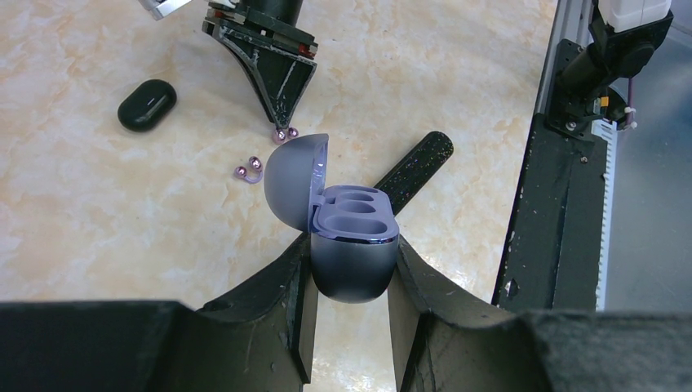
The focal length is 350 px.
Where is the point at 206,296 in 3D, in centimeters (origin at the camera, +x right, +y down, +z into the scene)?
(-13.6, 9.4, 32.9)

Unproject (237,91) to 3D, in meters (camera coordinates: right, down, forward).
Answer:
(-0.137, -0.126, 0.423)

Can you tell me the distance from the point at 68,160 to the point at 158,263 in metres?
0.144

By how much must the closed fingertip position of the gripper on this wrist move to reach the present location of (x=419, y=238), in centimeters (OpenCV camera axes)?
(7.7, 2.8, 24.9)

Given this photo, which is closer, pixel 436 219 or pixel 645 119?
pixel 436 219

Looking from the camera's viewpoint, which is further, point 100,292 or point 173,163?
point 173,163

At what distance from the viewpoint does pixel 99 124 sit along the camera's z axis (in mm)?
371

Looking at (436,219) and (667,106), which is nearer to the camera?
(436,219)

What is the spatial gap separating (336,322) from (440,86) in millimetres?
346

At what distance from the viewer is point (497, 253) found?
0.411 meters

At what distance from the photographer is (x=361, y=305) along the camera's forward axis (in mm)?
356

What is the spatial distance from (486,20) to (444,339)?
2.092 feet

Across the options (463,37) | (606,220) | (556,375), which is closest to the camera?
(556,375)

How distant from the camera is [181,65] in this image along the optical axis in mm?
420

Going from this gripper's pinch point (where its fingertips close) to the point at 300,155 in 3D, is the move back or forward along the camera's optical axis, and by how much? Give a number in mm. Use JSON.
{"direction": "back", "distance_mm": 43}

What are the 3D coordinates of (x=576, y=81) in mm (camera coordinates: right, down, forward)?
(327, -167, 508)

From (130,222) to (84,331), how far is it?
14.22 inches

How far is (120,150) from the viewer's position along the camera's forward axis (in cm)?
36.5

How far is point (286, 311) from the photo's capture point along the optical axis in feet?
0.275

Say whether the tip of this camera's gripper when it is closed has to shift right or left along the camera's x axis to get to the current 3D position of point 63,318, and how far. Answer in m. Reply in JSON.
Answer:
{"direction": "left", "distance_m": 0.028}

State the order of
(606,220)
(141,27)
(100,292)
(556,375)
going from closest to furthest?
(556,375) < (100,292) < (141,27) < (606,220)

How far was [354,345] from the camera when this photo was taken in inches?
13.37

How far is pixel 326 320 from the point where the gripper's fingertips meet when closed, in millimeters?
220

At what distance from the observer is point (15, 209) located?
1.059 ft

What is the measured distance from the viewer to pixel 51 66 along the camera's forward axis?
1.264 feet

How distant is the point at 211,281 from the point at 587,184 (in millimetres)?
485

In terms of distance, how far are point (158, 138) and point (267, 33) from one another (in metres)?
0.165
